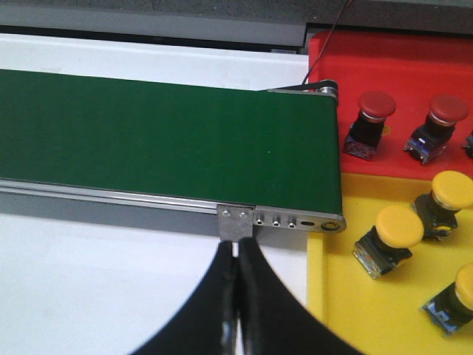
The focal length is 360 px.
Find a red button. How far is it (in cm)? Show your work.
Location: (377, 103)
Edges: (358, 104), (395, 104)
Span in the image = 395 - 358 = 37 px
True span ≈ 3.7 cm
Depth = focal length * true span / span in the image = 360 * 3.7 / 37 = 36.0 cm
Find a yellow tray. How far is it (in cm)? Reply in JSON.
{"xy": [377, 314], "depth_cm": 32.5}
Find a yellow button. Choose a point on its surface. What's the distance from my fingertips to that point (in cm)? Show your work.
Where the fingertips would meet: at (241, 268), depth ≈ 11.7 cm
Yellow button: at (397, 225), depth ≈ 29.5 cm
Ahead = object depth - fingertip depth = 29.5 - 11.7 = 17.8 cm
Right of the fingertips ≈ 12.8 cm
Down from the fingertips ≈ 1.3 cm
Straight-line distance = sqrt(ahead^2 + right^2 + down^2) = sqrt(17.8^2 + 12.8^2 + 1.3^2) = 22.0 cm
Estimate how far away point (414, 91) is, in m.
0.498
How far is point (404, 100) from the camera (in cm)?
48.9
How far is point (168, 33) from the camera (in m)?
0.574
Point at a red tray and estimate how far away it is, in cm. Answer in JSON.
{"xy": [416, 68], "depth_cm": 52.4}
